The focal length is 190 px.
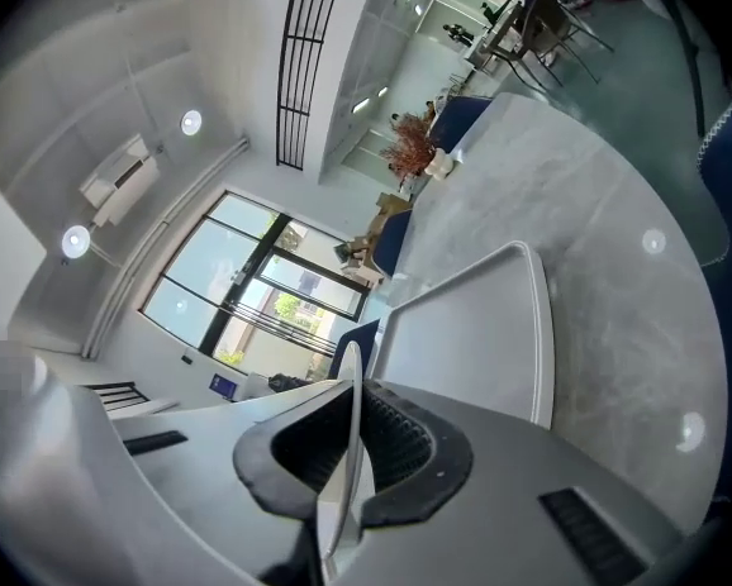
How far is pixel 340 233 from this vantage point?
4.118 metres

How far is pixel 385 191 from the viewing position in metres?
4.868

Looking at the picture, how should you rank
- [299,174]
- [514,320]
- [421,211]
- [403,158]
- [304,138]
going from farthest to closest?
[299,174], [304,138], [421,211], [403,158], [514,320]

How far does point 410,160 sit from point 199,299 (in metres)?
4.163

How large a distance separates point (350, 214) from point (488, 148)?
167.02 inches

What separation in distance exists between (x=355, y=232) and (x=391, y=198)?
3.715 ft

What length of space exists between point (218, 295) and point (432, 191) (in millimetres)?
3978

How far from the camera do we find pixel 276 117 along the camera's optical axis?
9.390 ft

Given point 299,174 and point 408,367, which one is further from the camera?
point 299,174

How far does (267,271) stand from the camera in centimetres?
368.4

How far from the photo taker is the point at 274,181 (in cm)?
385.0

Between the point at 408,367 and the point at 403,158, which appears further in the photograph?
the point at 403,158

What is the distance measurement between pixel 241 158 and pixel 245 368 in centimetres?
497.7

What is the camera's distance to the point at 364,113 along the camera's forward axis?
12.813 ft

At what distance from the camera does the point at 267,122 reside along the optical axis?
298.4cm

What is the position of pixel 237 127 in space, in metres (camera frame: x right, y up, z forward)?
(-3.047, 3.973, 3.087)

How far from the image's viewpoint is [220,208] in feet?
11.862

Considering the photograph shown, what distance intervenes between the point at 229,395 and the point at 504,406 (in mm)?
3766

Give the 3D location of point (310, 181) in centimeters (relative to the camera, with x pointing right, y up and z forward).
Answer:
(-134.2, 274.7, 417.2)

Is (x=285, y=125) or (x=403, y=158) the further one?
(x=285, y=125)

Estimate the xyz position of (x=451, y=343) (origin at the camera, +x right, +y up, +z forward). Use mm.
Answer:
(133, -79, 281)

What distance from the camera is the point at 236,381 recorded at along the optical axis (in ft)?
8.822

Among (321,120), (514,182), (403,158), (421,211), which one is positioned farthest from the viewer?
(321,120)
